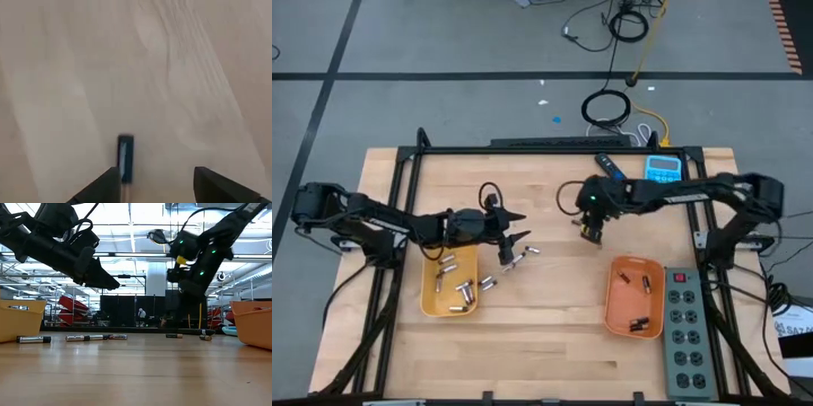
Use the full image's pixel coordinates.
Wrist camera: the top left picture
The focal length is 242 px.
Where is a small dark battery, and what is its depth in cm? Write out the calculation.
Pixel: (127, 158)
Edge pixels: (125, 134), (125, 184)
Size in pixels = 184 - 134 = 50 px
True size ≈ 3.1 cm
Depth = focal length × true size / size in pixels = 242 × 3.1 / 50 = 15.0 cm
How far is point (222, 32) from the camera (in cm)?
17.7
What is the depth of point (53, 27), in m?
0.17
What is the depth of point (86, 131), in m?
0.16
